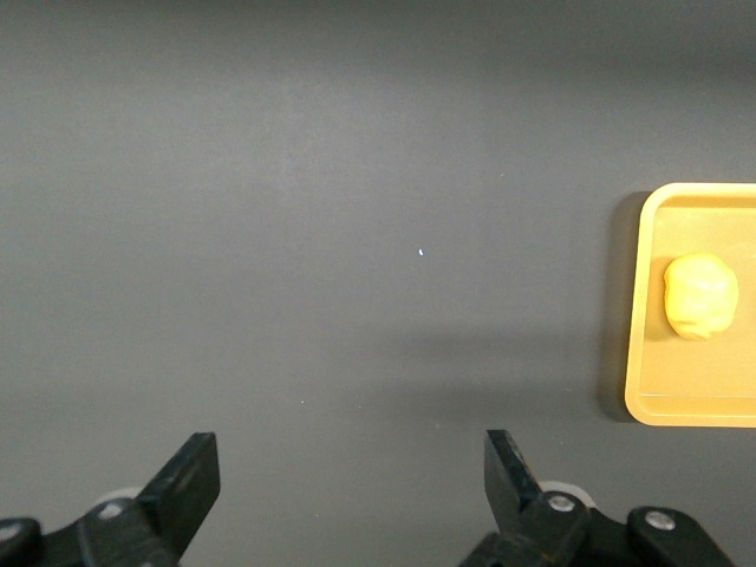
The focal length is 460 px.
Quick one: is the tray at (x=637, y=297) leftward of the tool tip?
no

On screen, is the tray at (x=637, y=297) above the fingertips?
yes

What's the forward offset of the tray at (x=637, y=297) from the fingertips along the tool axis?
around 0.329 m

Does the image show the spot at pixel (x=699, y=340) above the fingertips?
yes

